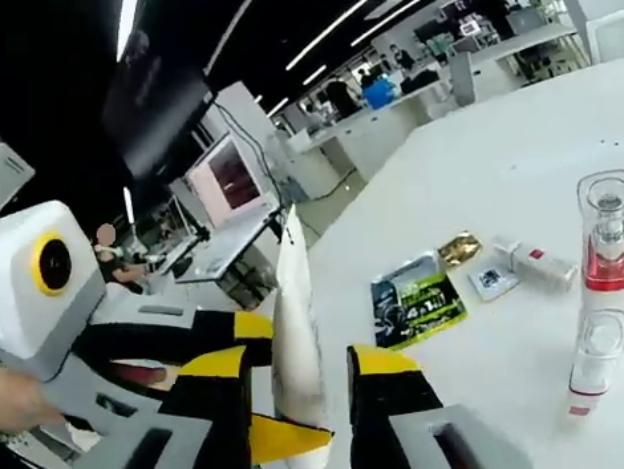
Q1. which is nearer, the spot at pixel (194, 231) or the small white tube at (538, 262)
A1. the small white tube at (538, 262)

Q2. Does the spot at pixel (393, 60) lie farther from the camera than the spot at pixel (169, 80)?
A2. yes

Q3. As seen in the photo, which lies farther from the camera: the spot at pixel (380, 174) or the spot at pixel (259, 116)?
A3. the spot at pixel (259, 116)

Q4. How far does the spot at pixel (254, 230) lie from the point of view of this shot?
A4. 68.5 cm

